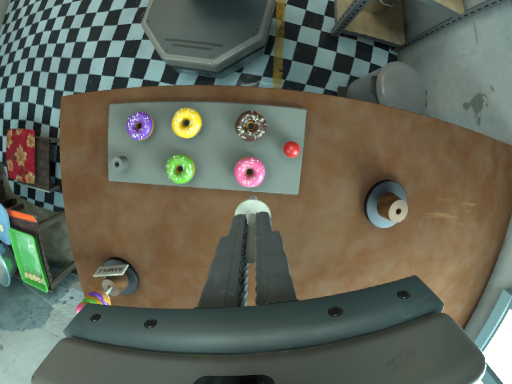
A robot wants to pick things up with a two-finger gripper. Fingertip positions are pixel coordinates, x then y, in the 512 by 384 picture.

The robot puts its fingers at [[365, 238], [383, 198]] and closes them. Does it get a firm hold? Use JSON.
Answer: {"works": false, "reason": "finger_hits_object"}

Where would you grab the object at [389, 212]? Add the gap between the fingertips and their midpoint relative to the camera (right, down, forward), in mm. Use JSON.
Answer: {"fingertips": [[385, 228], [406, 189]], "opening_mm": 81, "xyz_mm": [252, 31, 388]}

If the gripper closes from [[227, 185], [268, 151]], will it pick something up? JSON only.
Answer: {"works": true}

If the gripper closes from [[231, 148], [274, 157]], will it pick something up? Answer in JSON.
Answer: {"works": false, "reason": "slips"}

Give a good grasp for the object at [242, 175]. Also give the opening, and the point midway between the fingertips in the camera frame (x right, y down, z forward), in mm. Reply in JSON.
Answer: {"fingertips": [[228, 167], [271, 174]], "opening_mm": 68, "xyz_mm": [-10, -33, 379]}

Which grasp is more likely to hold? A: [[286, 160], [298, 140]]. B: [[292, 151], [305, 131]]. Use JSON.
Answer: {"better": "A", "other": "finger_hits_object"}

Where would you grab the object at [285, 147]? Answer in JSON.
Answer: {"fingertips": [[285, 162], [296, 135]]}

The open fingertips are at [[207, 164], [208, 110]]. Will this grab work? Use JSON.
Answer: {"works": false, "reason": "slips"}

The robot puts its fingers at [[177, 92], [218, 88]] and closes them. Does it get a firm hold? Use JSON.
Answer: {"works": false, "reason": "misses"}

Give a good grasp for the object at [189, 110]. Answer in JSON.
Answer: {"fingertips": [[184, 144], [192, 102]]}

